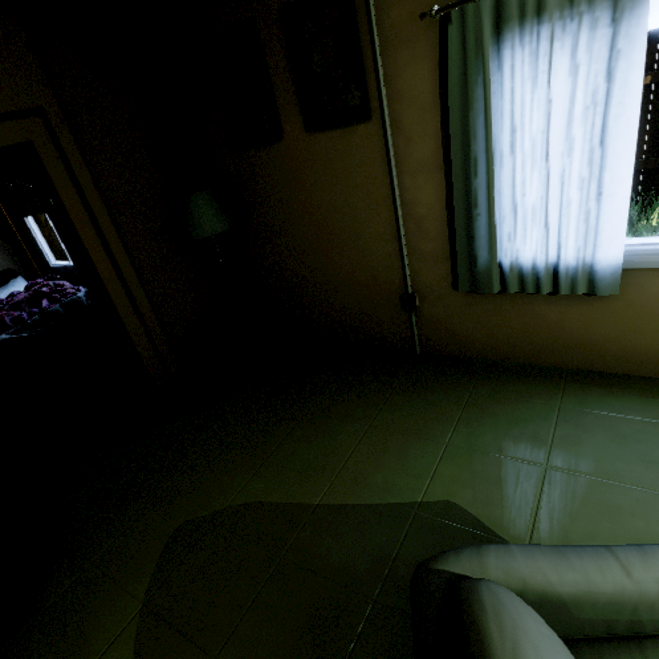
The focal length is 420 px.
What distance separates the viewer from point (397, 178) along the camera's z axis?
2.80 m

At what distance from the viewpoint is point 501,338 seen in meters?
3.01

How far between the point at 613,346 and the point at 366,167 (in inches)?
73.8

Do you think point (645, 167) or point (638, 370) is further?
point (645, 167)

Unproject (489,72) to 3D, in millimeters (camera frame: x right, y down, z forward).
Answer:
(797, -1291, 2255)

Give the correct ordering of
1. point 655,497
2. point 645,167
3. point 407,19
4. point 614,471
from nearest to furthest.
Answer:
point 655,497
point 614,471
point 407,19
point 645,167

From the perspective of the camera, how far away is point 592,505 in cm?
201

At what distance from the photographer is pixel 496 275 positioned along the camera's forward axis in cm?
276

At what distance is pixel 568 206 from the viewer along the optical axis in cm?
237

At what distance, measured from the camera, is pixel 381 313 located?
3406 millimetres

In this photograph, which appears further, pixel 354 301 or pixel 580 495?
pixel 354 301

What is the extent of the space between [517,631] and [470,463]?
61.1 inches

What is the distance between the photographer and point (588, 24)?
2.00 m

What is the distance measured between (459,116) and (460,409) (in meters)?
1.70

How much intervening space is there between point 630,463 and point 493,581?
1.57 metres

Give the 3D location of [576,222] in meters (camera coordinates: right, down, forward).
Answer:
(1.30, -0.57, 2.40)

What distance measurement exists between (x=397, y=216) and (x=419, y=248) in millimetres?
264

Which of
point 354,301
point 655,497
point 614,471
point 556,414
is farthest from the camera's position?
point 354,301

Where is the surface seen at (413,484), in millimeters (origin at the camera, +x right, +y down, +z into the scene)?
(442, 839, 2298)

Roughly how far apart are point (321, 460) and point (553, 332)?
1.68 metres

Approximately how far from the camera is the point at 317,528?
2.16 meters

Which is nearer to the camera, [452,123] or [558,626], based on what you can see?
[558,626]

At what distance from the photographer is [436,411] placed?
9.07ft
